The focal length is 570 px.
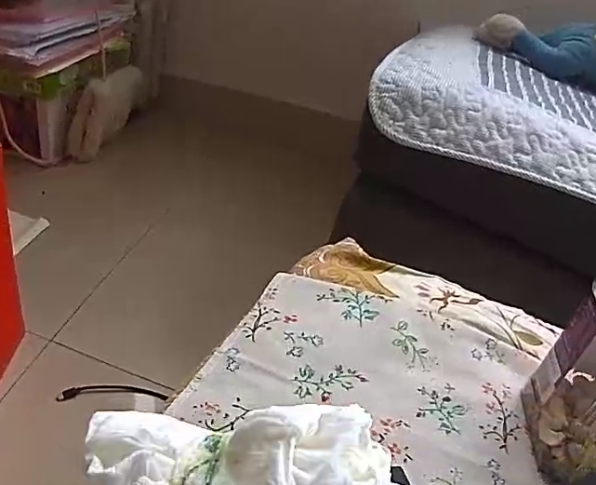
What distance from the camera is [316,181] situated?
1.155m

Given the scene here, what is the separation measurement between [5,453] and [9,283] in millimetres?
201

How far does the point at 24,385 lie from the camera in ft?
2.057

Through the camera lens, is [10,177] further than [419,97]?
Yes

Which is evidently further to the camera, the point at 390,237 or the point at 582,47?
the point at 582,47

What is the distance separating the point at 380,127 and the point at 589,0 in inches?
27.39

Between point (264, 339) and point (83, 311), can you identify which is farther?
point (83, 311)

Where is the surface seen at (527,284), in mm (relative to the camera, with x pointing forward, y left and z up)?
(620, -263, -40)

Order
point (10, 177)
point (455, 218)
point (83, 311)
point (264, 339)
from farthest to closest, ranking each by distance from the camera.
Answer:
point (10, 177), point (83, 311), point (455, 218), point (264, 339)

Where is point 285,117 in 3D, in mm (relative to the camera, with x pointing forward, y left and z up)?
(1252, 24, 277)

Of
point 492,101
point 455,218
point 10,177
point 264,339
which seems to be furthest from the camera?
point 10,177

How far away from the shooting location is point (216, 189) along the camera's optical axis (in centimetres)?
106.3

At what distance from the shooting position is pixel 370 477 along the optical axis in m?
0.097

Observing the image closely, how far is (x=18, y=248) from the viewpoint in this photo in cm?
82.8

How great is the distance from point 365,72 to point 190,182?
43.6 cm

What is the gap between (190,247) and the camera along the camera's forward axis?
2.975ft

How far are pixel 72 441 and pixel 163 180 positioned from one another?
583 millimetres

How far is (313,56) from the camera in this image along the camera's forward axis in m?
1.181

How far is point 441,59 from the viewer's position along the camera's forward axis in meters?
0.687

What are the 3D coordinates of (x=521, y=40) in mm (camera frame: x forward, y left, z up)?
(790, -336, 316)

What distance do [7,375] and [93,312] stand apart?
156mm

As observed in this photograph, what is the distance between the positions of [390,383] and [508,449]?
9.7 cm

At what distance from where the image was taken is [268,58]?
1.205m
